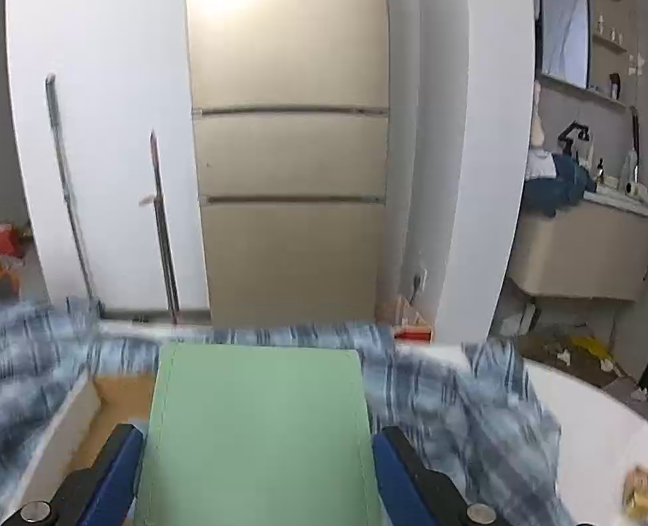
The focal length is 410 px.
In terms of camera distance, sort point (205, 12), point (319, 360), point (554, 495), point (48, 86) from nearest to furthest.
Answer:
point (319, 360)
point (554, 495)
point (205, 12)
point (48, 86)

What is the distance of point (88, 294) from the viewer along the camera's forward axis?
1692 millimetres

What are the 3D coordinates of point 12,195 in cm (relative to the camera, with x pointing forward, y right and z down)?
(268.1, -256.1, -68.9)

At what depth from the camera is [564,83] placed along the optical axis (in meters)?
1.46

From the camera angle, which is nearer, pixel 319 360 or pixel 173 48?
pixel 319 360

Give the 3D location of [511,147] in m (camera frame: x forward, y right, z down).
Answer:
(1.169, 0.602, -0.379)

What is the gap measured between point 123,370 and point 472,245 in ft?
3.85

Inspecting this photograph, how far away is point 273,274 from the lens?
1195 millimetres

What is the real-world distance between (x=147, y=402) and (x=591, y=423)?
471 mm

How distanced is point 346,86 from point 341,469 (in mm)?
1035

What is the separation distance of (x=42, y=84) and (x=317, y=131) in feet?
4.02

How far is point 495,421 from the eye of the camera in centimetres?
30.8

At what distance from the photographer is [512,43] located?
1.03 metres

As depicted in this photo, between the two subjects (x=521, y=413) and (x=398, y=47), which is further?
(x=398, y=47)

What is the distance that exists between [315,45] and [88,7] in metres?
1.03

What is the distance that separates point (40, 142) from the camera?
138.7 cm

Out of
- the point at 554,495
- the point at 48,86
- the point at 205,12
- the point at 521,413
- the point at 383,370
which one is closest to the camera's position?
the point at 554,495

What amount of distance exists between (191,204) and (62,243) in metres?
0.65

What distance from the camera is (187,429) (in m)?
0.11

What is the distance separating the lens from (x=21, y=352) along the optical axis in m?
0.36

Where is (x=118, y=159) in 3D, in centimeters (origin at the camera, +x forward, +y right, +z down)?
(147.5, -81.2, -45.2)

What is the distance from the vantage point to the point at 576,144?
1500 millimetres
